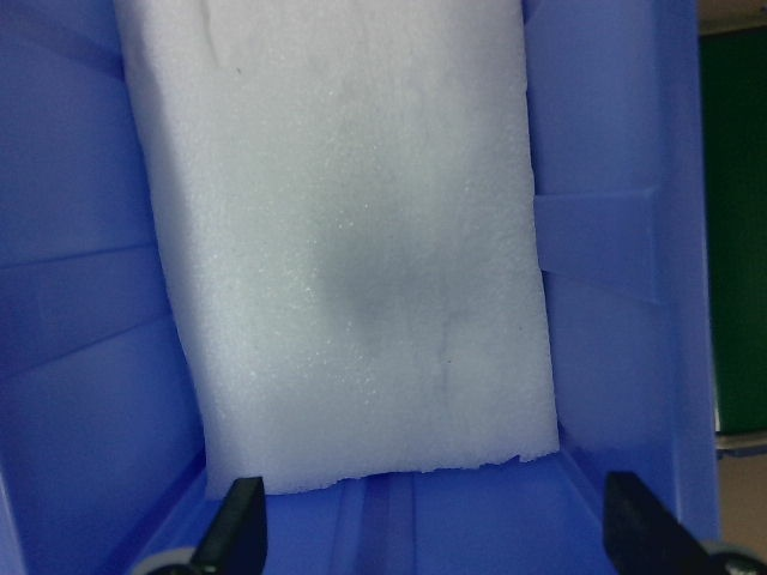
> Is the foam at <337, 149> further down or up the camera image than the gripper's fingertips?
up
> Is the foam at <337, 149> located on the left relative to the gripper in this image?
yes
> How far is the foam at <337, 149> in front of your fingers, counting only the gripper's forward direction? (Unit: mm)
around 94 mm
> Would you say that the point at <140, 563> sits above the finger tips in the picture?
no
